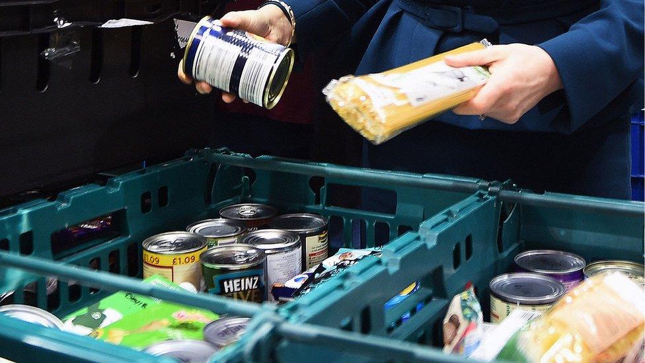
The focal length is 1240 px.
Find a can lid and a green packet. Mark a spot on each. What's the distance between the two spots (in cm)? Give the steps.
Can lid: at (184, 350), depth: about 131.7 cm
Green packet: at (158, 326), depth: about 142.2 cm
Offset across the image: about 4.3 cm
Depth offset = 142.2 - 131.7 = 10.5 cm
Straight-line distance = sqrt(offset across the image^2 + depth offset^2) = sqrt(4.3^2 + 10.5^2) = 11.3 cm
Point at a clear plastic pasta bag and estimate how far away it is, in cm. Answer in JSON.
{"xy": [404, 94], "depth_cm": 141.2}
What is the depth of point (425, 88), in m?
1.427
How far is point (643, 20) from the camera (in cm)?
161.0
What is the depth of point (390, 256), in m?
1.337
